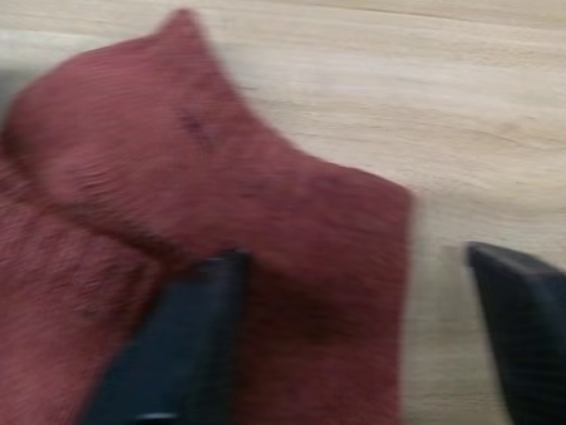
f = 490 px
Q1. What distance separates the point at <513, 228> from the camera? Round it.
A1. 0.12 m

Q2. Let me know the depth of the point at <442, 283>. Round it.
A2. 0.11 m

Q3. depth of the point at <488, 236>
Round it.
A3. 0.11 m

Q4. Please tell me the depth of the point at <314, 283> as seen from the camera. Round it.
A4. 0.10 m

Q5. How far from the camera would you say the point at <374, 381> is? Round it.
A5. 0.09 m

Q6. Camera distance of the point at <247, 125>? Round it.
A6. 0.12 m

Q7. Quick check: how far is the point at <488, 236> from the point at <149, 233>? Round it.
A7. 0.08 m

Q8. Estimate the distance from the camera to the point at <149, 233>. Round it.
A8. 0.10 m

